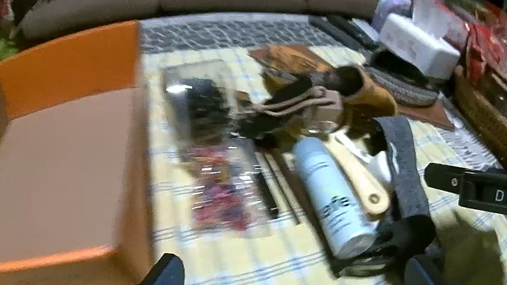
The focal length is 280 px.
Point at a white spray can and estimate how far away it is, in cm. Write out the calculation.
Pixel: (333, 194)
Edge pixels: (313, 207), (350, 185)
Size in the image = √((350 - 313)² + (207 - 185)²) = 43 px
Physical size ≈ 3.6 cm
Distance from the camera = focal length × physical size / size in the image = 280 × 3.6 / 43 = 23.4 cm
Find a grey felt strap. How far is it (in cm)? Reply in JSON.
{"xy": [407, 168], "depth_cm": 26.7}
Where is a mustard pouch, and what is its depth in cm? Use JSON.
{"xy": [364, 91], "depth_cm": 25.5}
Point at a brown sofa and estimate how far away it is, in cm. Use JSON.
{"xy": [228, 0], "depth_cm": 84.5}
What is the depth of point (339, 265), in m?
0.212
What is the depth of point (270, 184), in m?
0.255
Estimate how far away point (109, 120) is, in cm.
26.3
